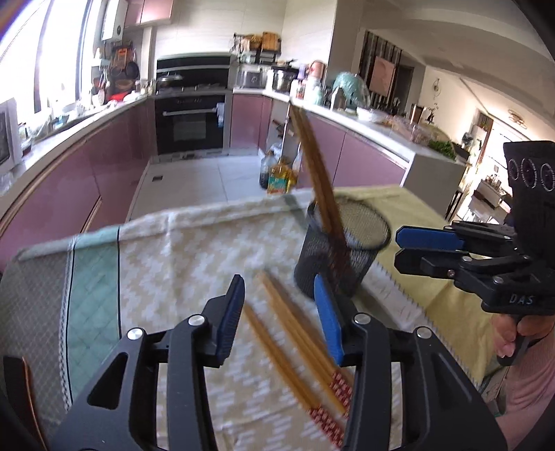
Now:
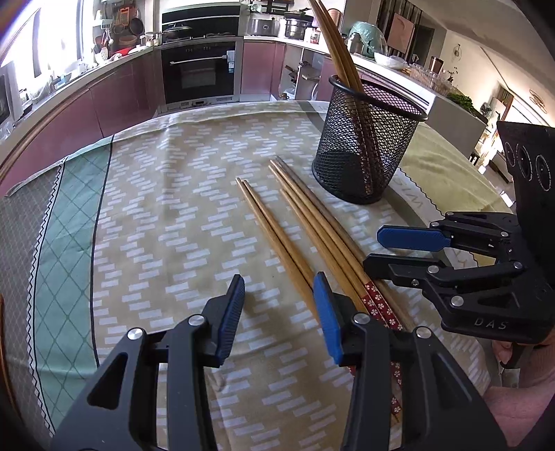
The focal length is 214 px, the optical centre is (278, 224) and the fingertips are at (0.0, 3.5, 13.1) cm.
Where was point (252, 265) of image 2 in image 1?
[250, 363]
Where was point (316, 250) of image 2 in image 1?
[297, 350]
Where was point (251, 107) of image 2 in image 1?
[240, 208]
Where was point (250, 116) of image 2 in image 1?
[240, 220]
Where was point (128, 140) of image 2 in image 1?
[133, 239]
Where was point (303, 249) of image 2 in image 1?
[287, 351]
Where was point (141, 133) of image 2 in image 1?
[144, 233]
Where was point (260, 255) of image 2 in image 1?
[255, 357]
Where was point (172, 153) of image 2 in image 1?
[176, 260]
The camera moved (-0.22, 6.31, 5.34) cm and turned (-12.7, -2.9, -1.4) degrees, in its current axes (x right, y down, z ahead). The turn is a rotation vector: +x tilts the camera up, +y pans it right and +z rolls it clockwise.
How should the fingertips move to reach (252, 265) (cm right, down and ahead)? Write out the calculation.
Match in image 1: (250, 363)
Lens distortion: too large to triangulate
Depth ~ 14.0 cm
Right of the camera = (x - centre x) * depth / focal length = (252 - 278) * 14.0 / 214 = -1.7 cm
Down from the camera = (y - centre y) * depth / focal length = (265 - 224) * 14.0 / 214 = 2.7 cm
From the fingertips = (right, down, depth) - fingertips = (-1.7, 2.7, 14.0) - (0.0, 3.5, 13.1) = (-1.7, -0.8, 0.9) cm
Would the fingertips close on that exact spot? maybe
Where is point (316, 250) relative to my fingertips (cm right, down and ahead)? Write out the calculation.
Match in image 1: (297, 350)
Lens distortion: too large to triangulate
Depth ~ 15.3 cm
Right of the camera = (x - centre x) * depth / focal length = (316 - 278) * 15.3 / 214 = 2.7 cm
Down from the camera = (y - centre y) * depth / focal length = (250 - 224) * 15.3 / 214 = 1.9 cm
From the fingertips = (right, down, depth) - fingertips = (2.7, 1.9, 15.3) - (0.0, 3.5, 13.1) = (2.7, -1.6, 2.2) cm
Would the fingertips close on that exact spot? no
